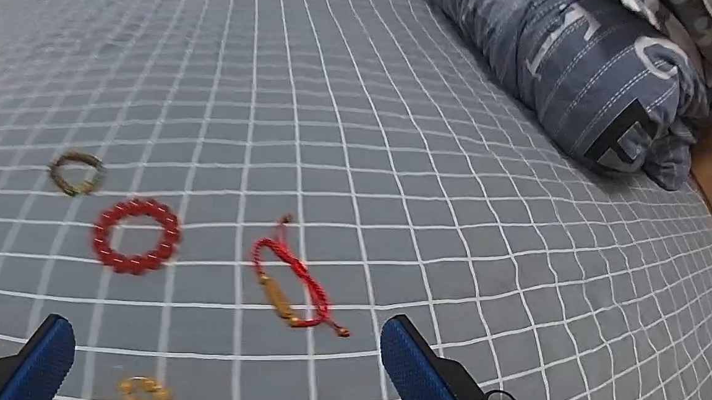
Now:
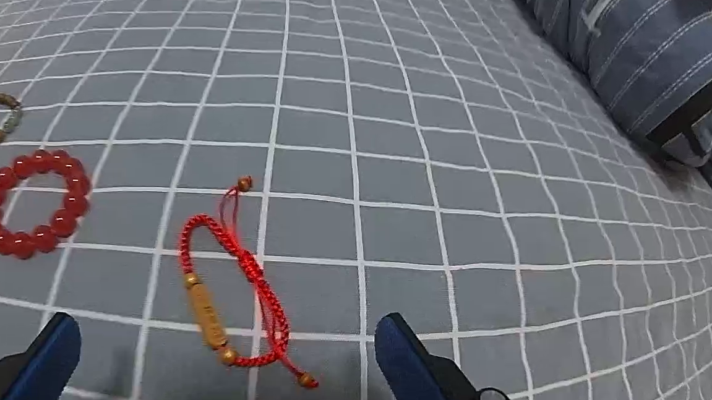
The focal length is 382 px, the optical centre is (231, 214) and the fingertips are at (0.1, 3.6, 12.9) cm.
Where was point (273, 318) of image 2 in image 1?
[318, 297]
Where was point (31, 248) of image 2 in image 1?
[143, 266]
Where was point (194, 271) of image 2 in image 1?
[265, 273]
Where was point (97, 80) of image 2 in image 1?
[163, 146]
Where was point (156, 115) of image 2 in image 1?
[216, 173]
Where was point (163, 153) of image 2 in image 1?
[228, 200]
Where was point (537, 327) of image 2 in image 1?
[489, 297]
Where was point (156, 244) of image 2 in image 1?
[236, 259]
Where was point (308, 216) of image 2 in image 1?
[330, 236]
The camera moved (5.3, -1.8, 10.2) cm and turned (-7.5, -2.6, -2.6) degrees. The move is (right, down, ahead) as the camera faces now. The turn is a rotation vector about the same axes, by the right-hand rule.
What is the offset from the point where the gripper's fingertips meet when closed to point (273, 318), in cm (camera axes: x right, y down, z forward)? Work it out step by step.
Same point in image 1: (318, 297)
Lens distortion: small
Corrected for the turn = (318, 297) rotated by (7.5, 2.6, 2.6) degrees = (332, 251)
Shift in y = 251 − 318 = -67 px
Pixels from centre = 251 − 214 = 37 px
Depth = (focal length × move down − pixels from centre × move ahead) ÷ shift = (382 × (-1.8) − 37 × 10.2) ÷ (-67) = (-687.6 − 377.4) ÷ (-67) = -1065 ÷ (-67) = 15.9 cm
Right of the camera = (x − centre x) × depth ÷ focal length = (273 − 231) × 15.9 ÷ 382 = 1.7 cm
Down from the camera = (y − centre y) × depth ÷ focal length = (318 − 214) × 15.9 ÷ 382 = 4.3 cm
From the fingertips = (right, down, depth) − fingertips = (1.7, 4.3, 15.9) − (0.1, 3.6, 12.9) = (1.6, 0.7, 3.0) cm
If I closed now, would that point be between the fingertips? no
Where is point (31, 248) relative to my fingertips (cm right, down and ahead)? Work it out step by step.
Same point in image 1: (143, 266)
Lens distortion: too large to triangulate
Estimated depth ≈ 18.0 cm
Right of the camera ≈ -10.5 cm
Down from the camera ≈ 1.8 cm
From the fingertips = (right, down, depth) − fingertips = (-10.5, 1.8, 18.0) − (0.1, 3.6, 12.9) = (-10.6, -1.8, 5.1) cm
If I closed now, would that point be between the fingertips? no
